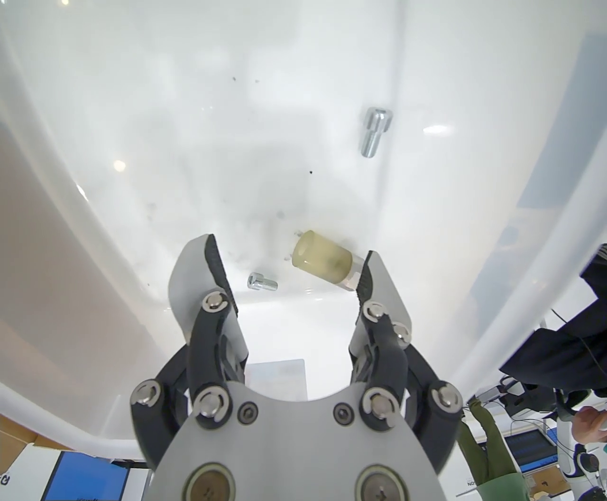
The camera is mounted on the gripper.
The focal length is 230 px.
does pixel [243, 214] exceed 60mm in distance from the camera -> yes
How far apart, point to point, are the larger bolt located at [374, 131] and the small silver bolt located at [262, 282]? -> 118mm
What is the distance between pixel [265, 240] and the white plastic tray located at [141, 118], measured point to point? -> 92mm
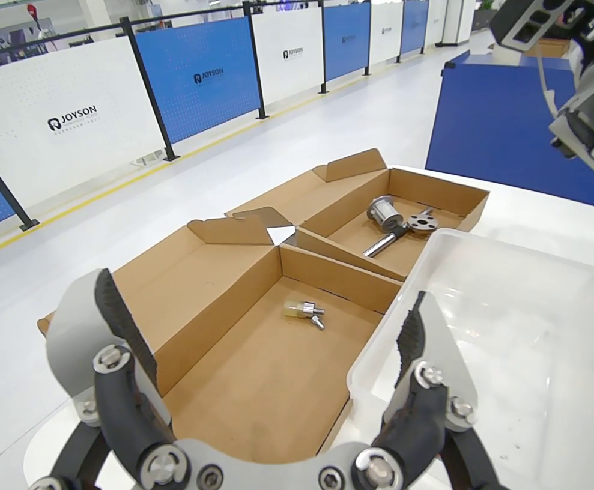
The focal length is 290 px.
does pixel [154, 343] exceed 200mm in distance from the camera -> yes
How far apart, point to point, are the flange located at [420, 221] and pixel [361, 102]? -> 3797mm
What is the distance between the tray located at [438, 243] and the metal shaft located at [379, 247], measured point to point? -> 122mm
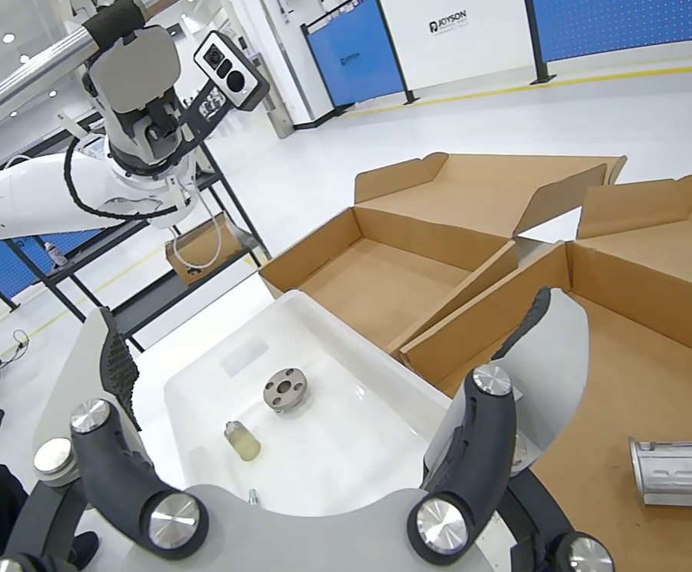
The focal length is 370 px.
does pixel [485, 95] exceed 1600mm in distance from the camera -> yes
How far apart, point to point, are pixel [10, 320] and the round flanged disc located at [285, 391]? -> 4071mm
What is the distance between pixel [378, 301] and the white tray located at [345, 463], measured point to point? -> 226mm
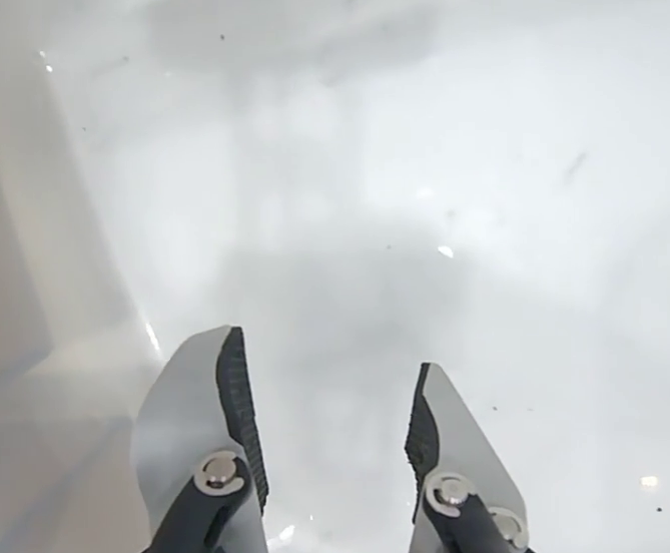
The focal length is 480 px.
does pixel [194, 264] exceed 310mm in distance from the camera -> no
How far apart, point to point, are the cloudy plastic tub located at [608, 139] and pixel [194, 264]? -> 111mm
What is the distance between pixel [317, 235] and pixel [369, 193], measured point to point? -> 17mm
